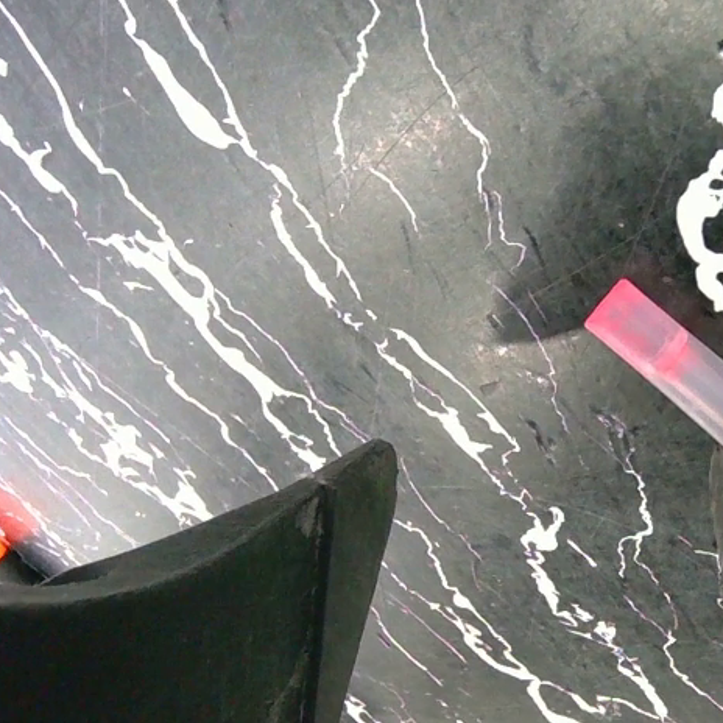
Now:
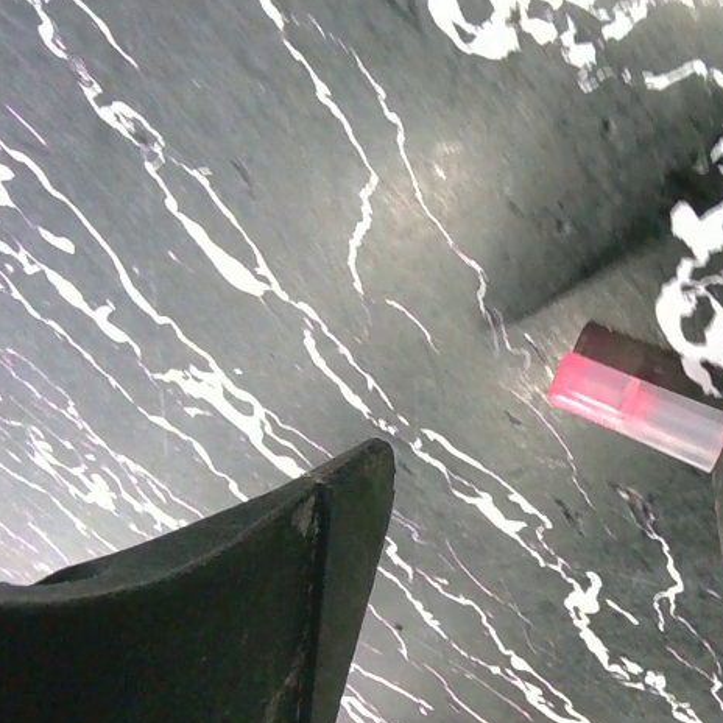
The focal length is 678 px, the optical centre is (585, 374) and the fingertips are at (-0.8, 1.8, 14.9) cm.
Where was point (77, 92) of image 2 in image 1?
out of view
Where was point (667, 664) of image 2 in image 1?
[621, 614]
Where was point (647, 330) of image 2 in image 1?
[664, 232]
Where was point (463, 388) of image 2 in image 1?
[444, 283]
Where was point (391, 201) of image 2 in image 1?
[393, 46]
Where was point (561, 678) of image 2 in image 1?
[504, 620]
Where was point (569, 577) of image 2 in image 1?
[530, 510]
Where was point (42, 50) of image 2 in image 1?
out of view
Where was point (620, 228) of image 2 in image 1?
[654, 104]
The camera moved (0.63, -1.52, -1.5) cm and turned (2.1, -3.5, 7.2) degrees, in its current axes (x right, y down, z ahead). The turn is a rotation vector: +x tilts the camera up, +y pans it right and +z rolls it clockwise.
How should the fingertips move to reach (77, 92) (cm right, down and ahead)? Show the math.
Same point in image 1: out of view, so can't triangulate
Depth ≈ 16.0 cm
Right of the camera ≈ -12.2 cm
Down from the camera ≈ -6.8 cm
From the fingertips = (right, down, depth) - fingertips = (-12.2, -6.8, 16.0) - (-0.8, 1.8, 14.9) = (-11.4, -8.6, 1.1) cm
Would the fingertips close on that exact spot? no
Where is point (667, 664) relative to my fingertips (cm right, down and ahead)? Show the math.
Same point in image 1: (621, 614)
Lens distortion: small
Corrected for the turn = (621, 614) rotated by (-2.1, 3.5, -7.2) degrees = (695, 635)
Disparity in y = 635 - 664 = -29 px
Pixels from centre = 635 - 374 = 261 px
Depth = (focal length * move down - pixels from centre * move ahead) / disparity = (678 * (-1.52) - 261 * (-1.5)) / (-29) = (-1030.56 - (-391.5)) / (-29) = -639.06 / (-29) = 22.0 cm
Right of the camera = (x - centre x) * depth / focal length = (667 - 585) * 22.0 / 678 = 2.7 cm
Down from the camera = (y - centre y) * depth / focal length = (664 - 374) * 22.0 / 678 = 9.4 cm
From the fingertips = (right, down, depth) - fingertips = (2.7, 9.4, 22.0) - (-0.8, 1.8, 14.9) = (3.5, 7.6, 7.1) cm
Would the fingertips close on that exact spot? no
